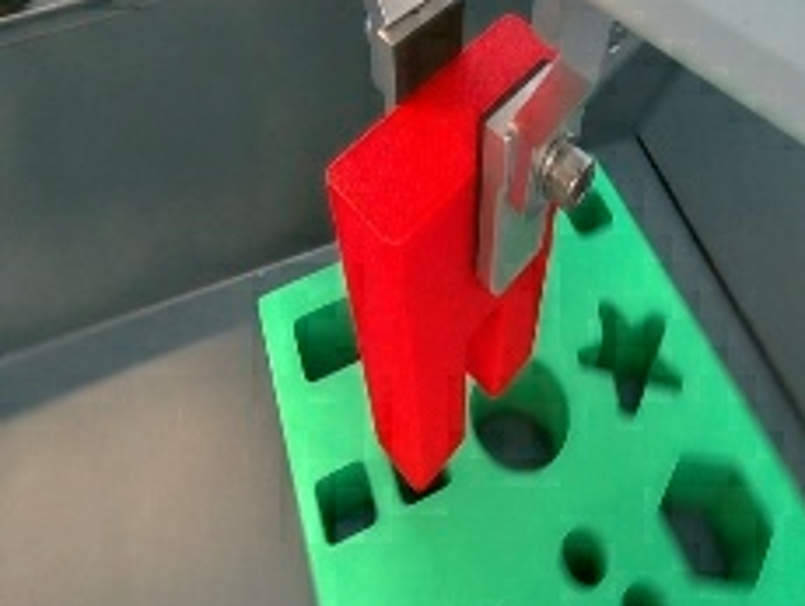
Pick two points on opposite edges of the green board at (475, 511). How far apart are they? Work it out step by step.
Physical size: about 23.1 cm
Edges: (312, 565), (755, 419)
Size in pixels = sqrt((755 - 312)^2 + (565 - 419)^2) = 466 px
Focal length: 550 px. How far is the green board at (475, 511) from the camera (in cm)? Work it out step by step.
Distance from the camera = focal length * physical size / size in pixels = 550 * 23.1 / 466 = 27.3 cm
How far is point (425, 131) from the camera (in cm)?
13.1
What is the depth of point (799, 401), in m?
0.334
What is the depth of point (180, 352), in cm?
36.5
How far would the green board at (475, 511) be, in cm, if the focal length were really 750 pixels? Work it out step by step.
Distance from the camera = focal length * physical size / size in pixels = 750 * 23.1 / 466 = 37.2 cm
